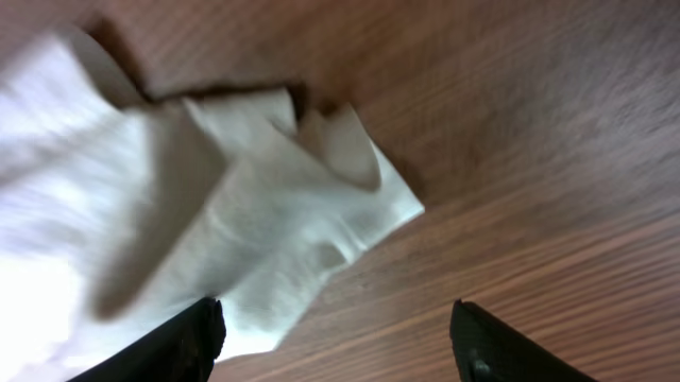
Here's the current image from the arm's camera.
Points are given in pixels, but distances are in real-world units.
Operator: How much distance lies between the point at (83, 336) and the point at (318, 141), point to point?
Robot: 15.8 centimetres
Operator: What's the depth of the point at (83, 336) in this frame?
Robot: 16.8 centimetres
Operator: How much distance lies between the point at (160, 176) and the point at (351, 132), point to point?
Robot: 6.8 centimetres
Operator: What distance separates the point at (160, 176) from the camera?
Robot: 12.0 centimetres
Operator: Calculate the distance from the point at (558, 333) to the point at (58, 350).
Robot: 24.2 centimetres
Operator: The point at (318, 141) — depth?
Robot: 11.1 centimetres
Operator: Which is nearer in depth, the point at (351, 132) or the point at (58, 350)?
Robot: The point at (351, 132)
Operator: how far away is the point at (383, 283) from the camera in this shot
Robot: 13.9 centimetres
